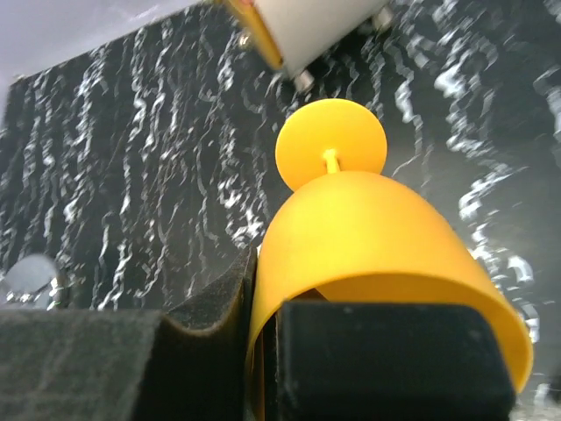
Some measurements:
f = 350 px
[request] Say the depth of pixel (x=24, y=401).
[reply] ~2.8 cm
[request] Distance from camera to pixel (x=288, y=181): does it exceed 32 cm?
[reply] No
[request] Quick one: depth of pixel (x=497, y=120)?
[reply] ~36.4 cm
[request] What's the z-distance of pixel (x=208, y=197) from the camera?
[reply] ~48.0 cm
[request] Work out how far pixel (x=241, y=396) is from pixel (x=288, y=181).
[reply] ~16.9 cm
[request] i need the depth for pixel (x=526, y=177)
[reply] ~33.9 cm
